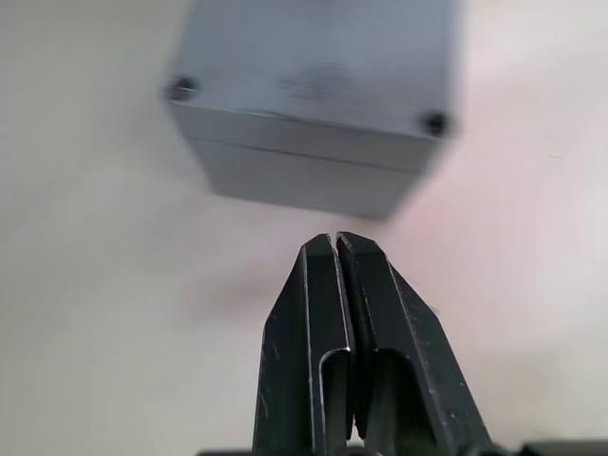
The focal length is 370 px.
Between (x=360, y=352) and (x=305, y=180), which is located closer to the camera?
(x=360, y=352)

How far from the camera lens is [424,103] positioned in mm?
95

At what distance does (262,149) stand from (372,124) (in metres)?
0.034

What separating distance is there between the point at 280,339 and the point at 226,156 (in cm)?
7.2

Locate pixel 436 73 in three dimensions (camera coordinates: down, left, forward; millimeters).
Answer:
(-40, -35, 98)

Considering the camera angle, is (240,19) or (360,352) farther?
(240,19)

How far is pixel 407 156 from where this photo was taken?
3.99 inches

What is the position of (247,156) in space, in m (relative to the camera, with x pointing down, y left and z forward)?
(-0.021, 0.017, 0.116)

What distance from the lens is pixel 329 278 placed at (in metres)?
0.073

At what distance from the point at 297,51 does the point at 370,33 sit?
0.83 inches

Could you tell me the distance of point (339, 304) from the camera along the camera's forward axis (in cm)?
6.7

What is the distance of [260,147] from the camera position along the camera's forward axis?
0.358 ft

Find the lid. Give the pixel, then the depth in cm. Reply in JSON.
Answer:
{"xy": [313, 66], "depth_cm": 9.8}

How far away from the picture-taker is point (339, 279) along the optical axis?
2.88 inches

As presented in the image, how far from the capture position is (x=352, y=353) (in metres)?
0.061

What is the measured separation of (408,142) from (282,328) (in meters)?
0.058

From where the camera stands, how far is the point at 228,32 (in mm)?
102

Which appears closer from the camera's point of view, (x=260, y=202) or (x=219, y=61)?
(x=219, y=61)
